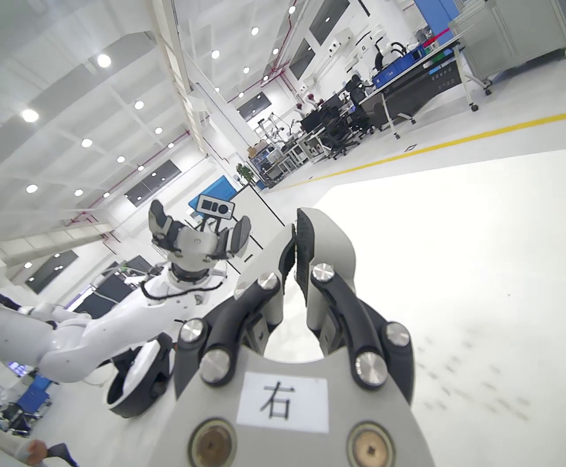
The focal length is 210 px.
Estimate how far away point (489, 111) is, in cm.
187.1
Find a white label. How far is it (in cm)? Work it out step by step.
Pixel: (272, 401)
Opposite edges: (240, 398), (328, 406)
Size in pixels = √((328 - 240)² + (406 - 398)²) = 88 px
Actual size ≈ 2.2 cm
Depth = focal length · actual size / size in pixels = 210 · 2.2 / 88 = 5.3 cm
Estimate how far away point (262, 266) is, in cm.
9.5
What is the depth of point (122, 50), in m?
3.254
